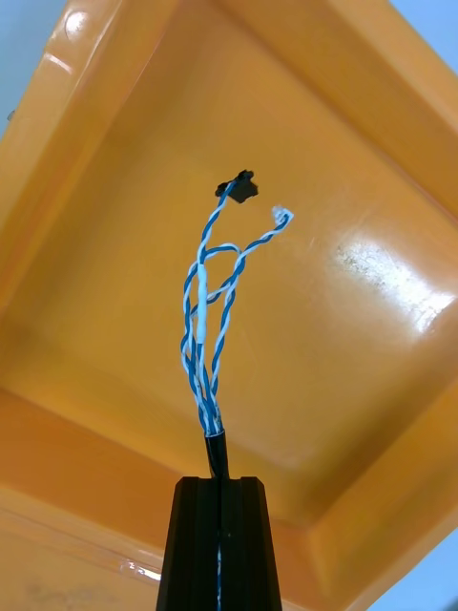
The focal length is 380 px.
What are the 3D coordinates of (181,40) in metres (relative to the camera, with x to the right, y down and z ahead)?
(-0.021, -0.140, 0.197)

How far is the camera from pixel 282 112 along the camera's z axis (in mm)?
213

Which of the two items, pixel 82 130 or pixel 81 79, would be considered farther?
pixel 82 130

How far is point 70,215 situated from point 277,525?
291 mm

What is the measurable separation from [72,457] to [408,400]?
0.821 ft

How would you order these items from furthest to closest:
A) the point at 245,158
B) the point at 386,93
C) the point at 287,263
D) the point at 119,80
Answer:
the point at 287,263
the point at 245,158
the point at 119,80
the point at 386,93

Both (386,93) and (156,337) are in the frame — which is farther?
(156,337)

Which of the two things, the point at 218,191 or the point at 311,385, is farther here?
the point at 311,385

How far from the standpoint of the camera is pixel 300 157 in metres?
0.222

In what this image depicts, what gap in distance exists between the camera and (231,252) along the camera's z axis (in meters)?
0.238

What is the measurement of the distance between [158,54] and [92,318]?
15.7cm

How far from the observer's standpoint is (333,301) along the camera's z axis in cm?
25.5

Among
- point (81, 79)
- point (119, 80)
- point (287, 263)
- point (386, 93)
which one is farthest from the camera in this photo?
point (287, 263)

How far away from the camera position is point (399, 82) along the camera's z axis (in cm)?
16.0

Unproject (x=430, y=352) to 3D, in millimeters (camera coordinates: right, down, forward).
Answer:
(156, 35, 278)

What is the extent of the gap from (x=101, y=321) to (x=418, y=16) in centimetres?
25.5

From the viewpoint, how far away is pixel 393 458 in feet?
0.981

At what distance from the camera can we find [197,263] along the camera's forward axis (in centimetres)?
23.4

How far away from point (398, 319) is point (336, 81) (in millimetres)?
159

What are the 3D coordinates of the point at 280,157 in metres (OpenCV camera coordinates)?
(0.035, -0.087, 0.221)

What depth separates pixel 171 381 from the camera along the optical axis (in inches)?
10.40

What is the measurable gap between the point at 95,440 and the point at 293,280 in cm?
18.0

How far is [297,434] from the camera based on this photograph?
0.956 feet
